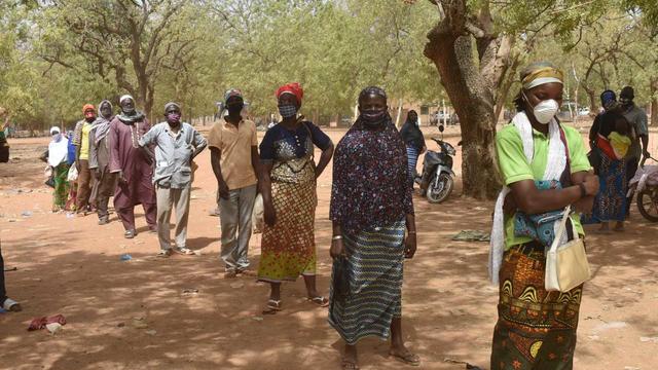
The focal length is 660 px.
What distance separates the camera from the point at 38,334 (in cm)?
495

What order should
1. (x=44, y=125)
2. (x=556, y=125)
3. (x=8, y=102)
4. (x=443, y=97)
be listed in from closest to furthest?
1. (x=556, y=125)
2. (x=8, y=102)
3. (x=443, y=97)
4. (x=44, y=125)

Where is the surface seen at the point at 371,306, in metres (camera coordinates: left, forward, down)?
(-0.27, 4.20, 0.77)

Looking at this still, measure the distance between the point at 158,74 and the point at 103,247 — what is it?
3356 centimetres

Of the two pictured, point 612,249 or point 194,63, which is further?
point 194,63

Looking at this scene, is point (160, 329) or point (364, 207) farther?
point (160, 329)

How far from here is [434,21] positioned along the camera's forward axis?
34.3 meters

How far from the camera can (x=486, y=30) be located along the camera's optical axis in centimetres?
1168

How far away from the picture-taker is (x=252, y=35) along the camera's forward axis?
44.8 metres

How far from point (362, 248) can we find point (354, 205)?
273 millimetres

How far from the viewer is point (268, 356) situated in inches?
176

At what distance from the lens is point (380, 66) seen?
40469 millimetres

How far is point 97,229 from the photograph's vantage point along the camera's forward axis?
32.8 ft

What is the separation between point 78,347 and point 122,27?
25.9m

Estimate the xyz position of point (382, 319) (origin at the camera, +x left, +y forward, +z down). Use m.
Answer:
(-0.35, 4.23, 0.86)

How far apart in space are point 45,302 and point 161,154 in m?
2.37

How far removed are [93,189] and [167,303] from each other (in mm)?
5783

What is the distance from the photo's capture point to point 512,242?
302 cm

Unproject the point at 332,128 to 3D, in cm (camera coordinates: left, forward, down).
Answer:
(-36, 6562, -555)

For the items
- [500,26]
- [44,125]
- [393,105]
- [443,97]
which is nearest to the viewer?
[500,26]

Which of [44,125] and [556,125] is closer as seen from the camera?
[556,125]

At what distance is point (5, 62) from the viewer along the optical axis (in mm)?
23734

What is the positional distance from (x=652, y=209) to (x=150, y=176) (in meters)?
7.08
